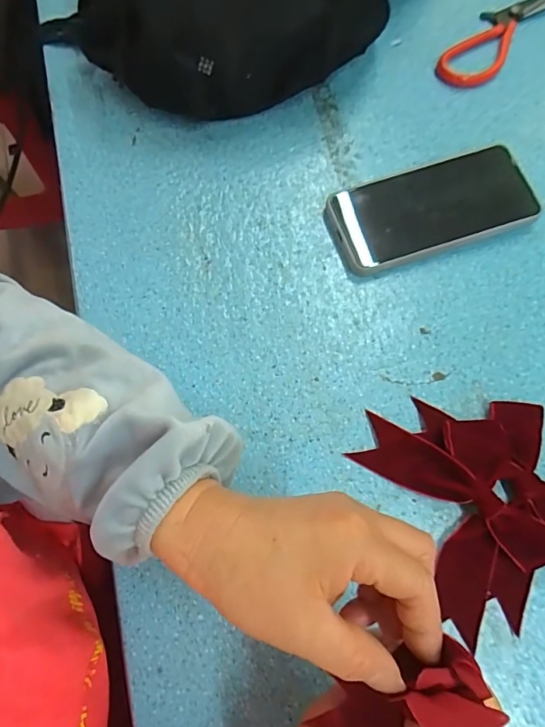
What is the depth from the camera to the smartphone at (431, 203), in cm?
37.1
